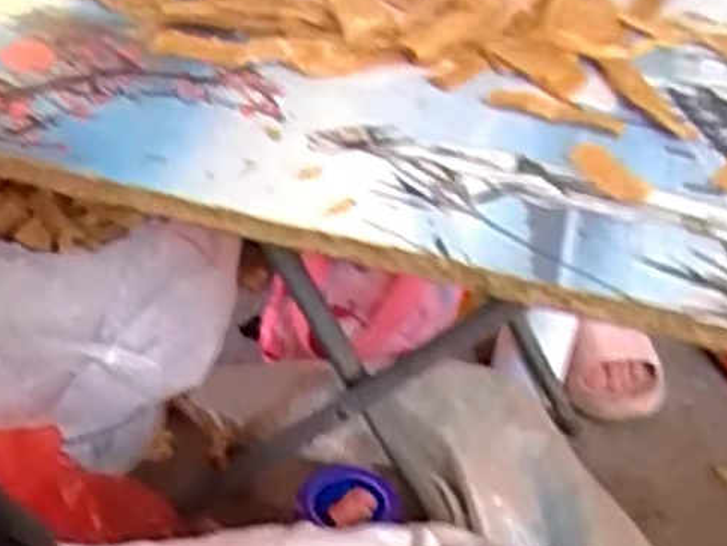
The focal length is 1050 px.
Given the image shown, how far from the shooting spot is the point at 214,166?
493 mm

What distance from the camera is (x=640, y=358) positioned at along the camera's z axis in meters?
1.097

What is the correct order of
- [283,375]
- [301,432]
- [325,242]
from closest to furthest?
[325,242] → [301,432] → [283,375]

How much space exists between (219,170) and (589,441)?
2.277ft

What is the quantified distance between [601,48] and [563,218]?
17.9 cm

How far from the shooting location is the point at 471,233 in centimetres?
46.8

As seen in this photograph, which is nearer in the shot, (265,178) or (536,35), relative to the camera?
(265,178)

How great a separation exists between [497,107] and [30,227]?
387mm

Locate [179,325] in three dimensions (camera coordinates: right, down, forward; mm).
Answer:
(-140, 39, 807)

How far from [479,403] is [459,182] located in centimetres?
36.7

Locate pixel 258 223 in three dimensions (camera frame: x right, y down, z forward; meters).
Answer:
(-0.046, -0.022, 0.463)

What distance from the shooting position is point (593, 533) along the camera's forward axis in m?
0.772

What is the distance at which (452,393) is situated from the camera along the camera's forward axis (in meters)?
0.838

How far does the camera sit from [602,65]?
60.6cm

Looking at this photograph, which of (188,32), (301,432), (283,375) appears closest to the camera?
(188,32)

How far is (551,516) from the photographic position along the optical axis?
30.72 inches

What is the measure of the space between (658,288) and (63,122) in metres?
0.291

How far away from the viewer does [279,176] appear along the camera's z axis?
0.492 m

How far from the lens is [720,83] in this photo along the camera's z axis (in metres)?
0.617

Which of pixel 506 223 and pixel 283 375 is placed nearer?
pixel 506 223

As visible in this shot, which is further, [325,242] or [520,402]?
[520,402]

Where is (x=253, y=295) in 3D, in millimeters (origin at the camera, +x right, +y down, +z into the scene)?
(-126, 25, 1212)

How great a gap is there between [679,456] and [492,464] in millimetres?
350
